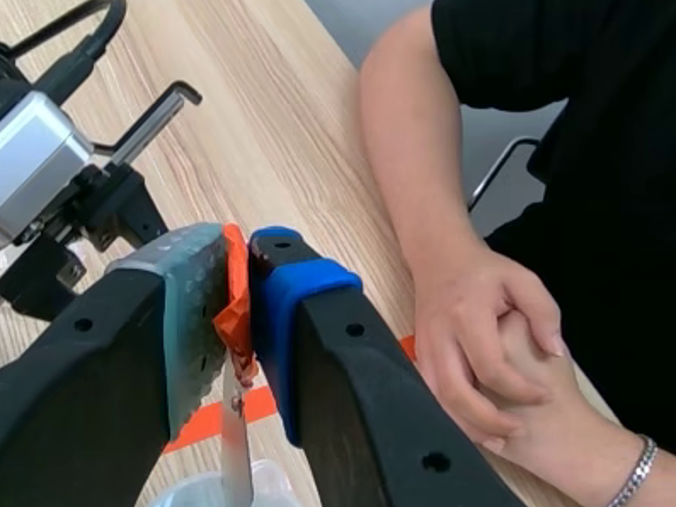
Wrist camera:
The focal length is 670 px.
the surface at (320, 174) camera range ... 58 cm
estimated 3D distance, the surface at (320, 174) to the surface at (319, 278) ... 48 cm
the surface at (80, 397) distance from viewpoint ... 8 cm
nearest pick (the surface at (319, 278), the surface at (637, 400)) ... the surface at (319, 278)
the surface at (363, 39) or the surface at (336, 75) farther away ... the surface at (363, 39)
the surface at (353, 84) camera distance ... 67 cm
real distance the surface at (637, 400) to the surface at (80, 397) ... 67 cm
